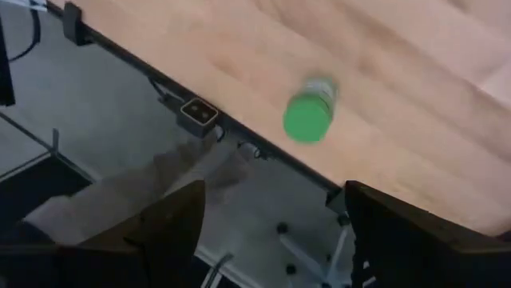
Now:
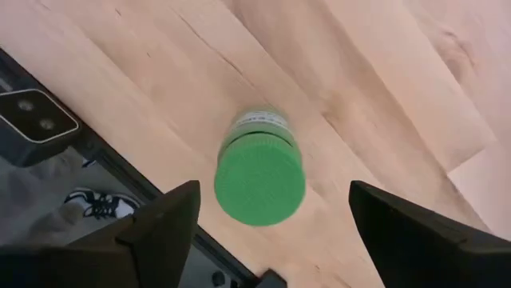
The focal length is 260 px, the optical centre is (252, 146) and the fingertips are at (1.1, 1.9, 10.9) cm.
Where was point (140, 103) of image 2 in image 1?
[245, 91]
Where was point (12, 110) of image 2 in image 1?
[190, 111]
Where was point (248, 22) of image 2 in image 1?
[293, 26]
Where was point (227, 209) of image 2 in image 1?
[290, 135]
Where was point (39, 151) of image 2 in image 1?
[205, 129]
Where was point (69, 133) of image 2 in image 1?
[215, 117]
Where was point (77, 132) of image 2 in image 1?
[217, 116]
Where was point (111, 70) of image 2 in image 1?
[226, 77]
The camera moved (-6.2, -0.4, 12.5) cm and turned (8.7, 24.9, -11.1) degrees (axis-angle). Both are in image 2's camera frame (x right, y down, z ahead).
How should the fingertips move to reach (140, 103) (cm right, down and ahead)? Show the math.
In image 1: (245, 91)
Lens distortion: small
Corrected for the turn = (245, 91) rotated by (-8.7, -24.9, 11.1) degrees = (133, 116)
Disparity in y = 116 - 103 = 13 px
Pixels from centre = 116 - 146 = -30 px
Depth = (focal length * move down - pixels from centre * move ahead) / disparity = (260 * (-0.4) - (-30) * 12.5) / 13 = (-104 - (-375)) / 13 = 271 / 13 = 20.8 cm
Right of the camera = (x - centre x) * depth / focal length = (140 - 252) * 20.8 / 260 = -9.0 cm
Down from the camera = (y - centre y) * depth / focal length = (103 - 146) * 20.8 / 260 = -3.4 cm
From the fingertips = (right, down, depth) - fingertips = (-9.0, -3.4, 20.8) - (1.1, 1.9, 10.9) = (-10.1, -5.3, 9.9) cm
Would closing now pinch that exact spot? no
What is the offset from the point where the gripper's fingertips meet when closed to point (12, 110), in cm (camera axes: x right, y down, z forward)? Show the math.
In image 1: (190, 111)
Lens distortion: too large to triangulate
Depth ≈ 17.1 cm
Right of the camera ≈ -16.0 cm
Down from the camera ≈ -2.4 cm
From the fingertips = (right, down, depth) - fingertips = (-16.0, -2.4, 17.1) - (1.1, 1.9, 10.9) = (-17.1, -4.3, 6.2) cm
Would closing now pinch that exact spot? no
